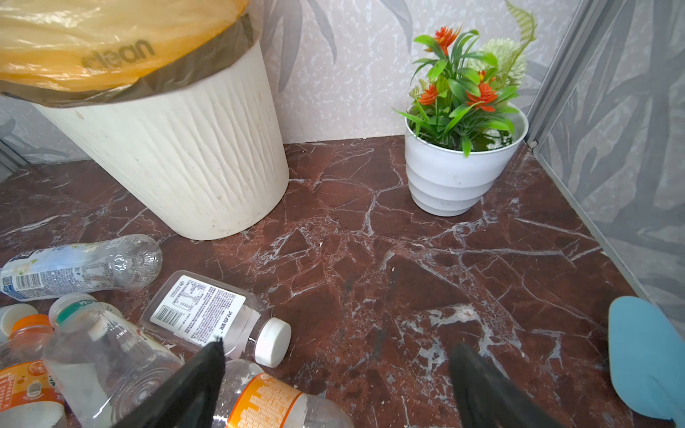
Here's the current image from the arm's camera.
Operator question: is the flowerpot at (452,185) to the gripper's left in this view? nope
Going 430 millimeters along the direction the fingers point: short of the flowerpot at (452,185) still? nope
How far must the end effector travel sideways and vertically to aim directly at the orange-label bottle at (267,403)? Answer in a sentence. For the TCP to aim directly at the orange-label bottle at (267,403), the required in-plane correction is 48 millimeters to the left and 115 millimeters down.
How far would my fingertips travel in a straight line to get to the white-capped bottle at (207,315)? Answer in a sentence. From the end effector fingertips to the white-capped bottle at (207,315) it is 209 millimeters.
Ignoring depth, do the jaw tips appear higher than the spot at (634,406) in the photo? Yep.
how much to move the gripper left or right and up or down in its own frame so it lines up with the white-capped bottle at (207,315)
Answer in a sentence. In the gripper frame, pointing the fingers straight at the white-capped bottle at (207,315) calls for a shift of 128 millimeters to the left and 113 millimeters down.
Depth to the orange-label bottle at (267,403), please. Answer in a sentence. The orange-label bottle at (267,403) sits 183 millimeters from the camera.
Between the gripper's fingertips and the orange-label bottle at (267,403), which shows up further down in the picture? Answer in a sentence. The orange-label bottle at (267,403) is further down in the picture.
